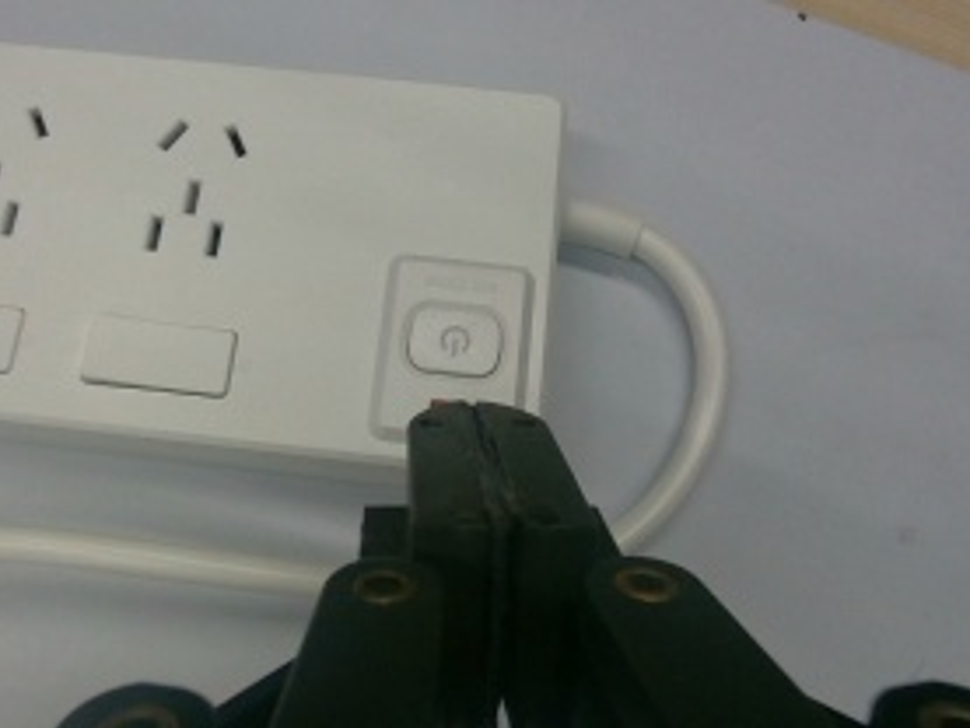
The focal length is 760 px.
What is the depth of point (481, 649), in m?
0.079
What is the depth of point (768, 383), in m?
0.172
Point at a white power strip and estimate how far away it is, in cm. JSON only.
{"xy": [162, 253], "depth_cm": 15.7}
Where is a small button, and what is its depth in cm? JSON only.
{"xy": [453, 337], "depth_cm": 14.9}
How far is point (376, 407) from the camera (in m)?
0.147
